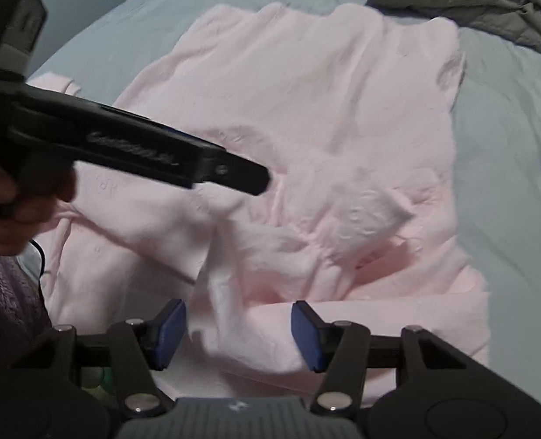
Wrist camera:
### How far back from the lens is the spot at (195, 85)? I need it in m. Just the number.
0.422

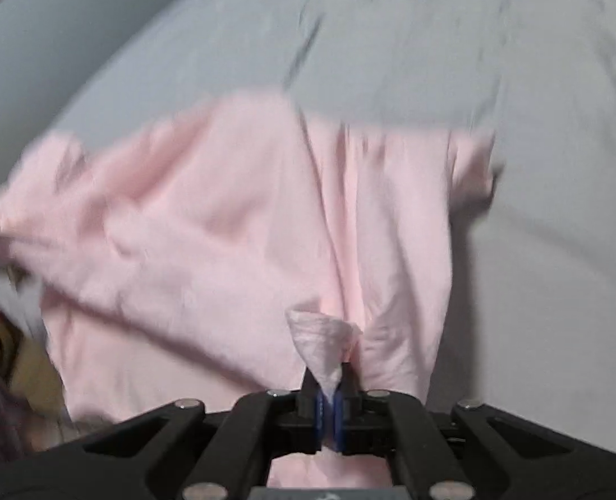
### How far back from the lens is the spot at (409, 154)? I need it in m. Just the number.
0.277

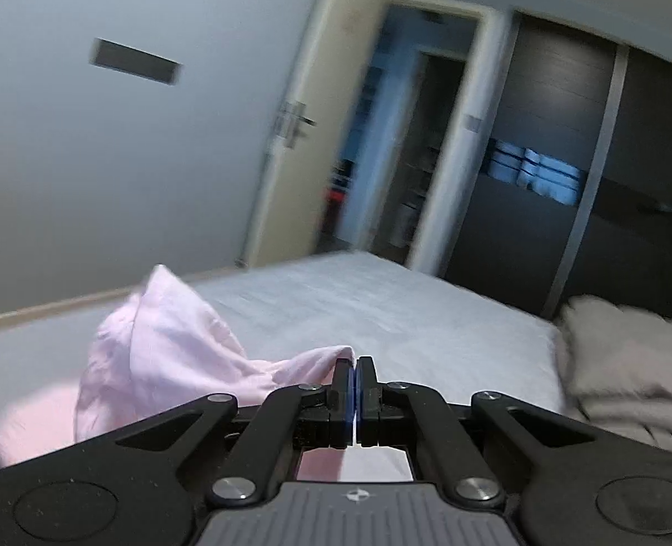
### How far back from the lens is the spot at (592, 252)? I need it in m. Just the number.
2.192

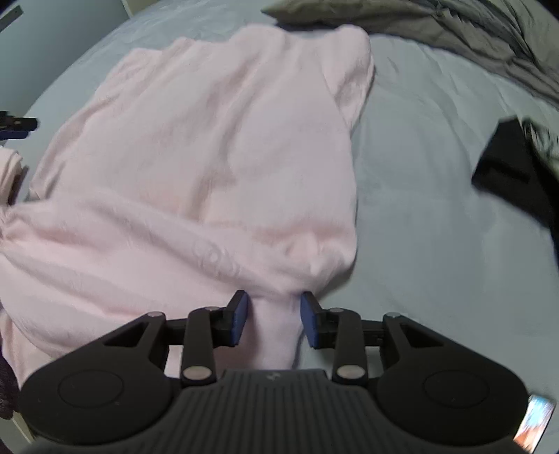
### How far back from the lens is the spot at (408, 242)? I need it in m. Just the number.
0.195

